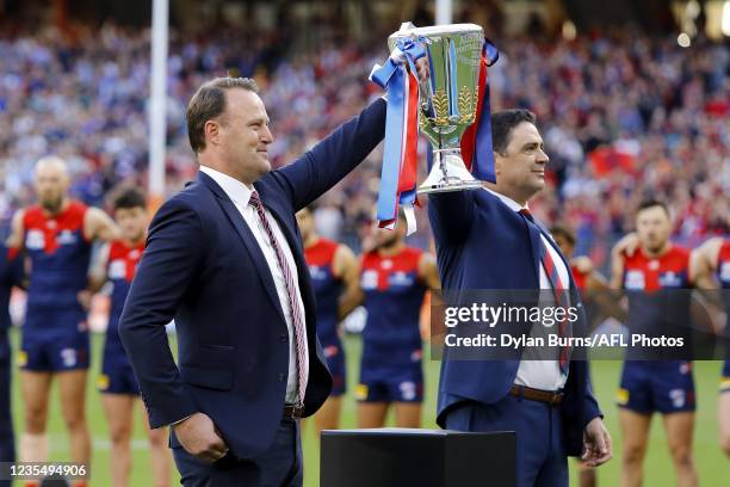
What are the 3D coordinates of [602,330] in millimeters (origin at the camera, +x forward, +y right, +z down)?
(14633, 1232, 448)

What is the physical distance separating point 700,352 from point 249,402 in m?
7.99

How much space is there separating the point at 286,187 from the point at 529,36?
5227cm

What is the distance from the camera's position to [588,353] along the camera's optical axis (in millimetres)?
11422

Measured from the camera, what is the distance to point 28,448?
1897cm

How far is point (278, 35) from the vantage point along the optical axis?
217 feet

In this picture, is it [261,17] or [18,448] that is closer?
[18,448]

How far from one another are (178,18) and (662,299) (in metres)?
54.3

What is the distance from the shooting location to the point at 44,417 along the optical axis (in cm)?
1897

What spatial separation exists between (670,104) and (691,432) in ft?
111

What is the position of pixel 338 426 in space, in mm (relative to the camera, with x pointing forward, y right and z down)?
(22344, -212, 1448)

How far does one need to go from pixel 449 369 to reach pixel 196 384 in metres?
2.02

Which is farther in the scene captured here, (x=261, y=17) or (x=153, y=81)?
(x=261, y=17)

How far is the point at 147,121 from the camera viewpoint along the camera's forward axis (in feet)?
178

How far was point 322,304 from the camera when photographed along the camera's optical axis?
2080 centimetres

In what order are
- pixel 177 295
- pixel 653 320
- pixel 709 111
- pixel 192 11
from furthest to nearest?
pixel 192 11, pixel 709 111, pixel 653 320, pixel 177 295

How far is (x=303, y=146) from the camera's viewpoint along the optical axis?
5034 cm

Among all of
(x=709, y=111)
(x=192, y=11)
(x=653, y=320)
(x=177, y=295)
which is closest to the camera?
(x=177, y=295)

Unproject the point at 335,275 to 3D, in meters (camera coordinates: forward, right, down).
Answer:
(20.92, -0.22, 0.23)

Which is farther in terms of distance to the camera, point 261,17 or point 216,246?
point 261,17

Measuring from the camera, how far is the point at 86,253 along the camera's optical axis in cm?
2009

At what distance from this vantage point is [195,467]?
8781mm

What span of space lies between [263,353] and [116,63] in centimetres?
5064
